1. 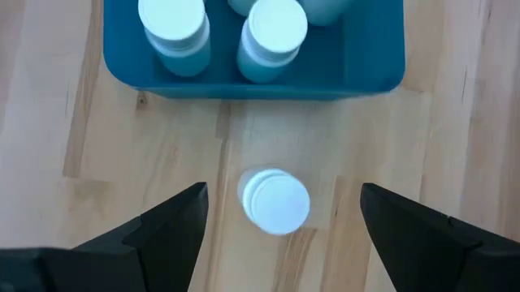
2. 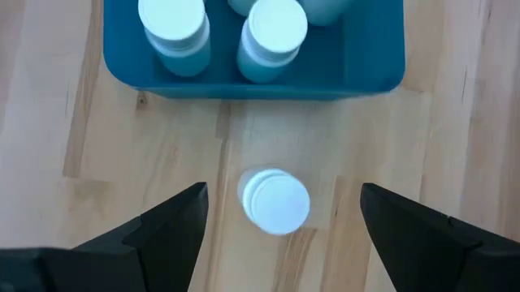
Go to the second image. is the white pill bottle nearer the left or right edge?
Left.
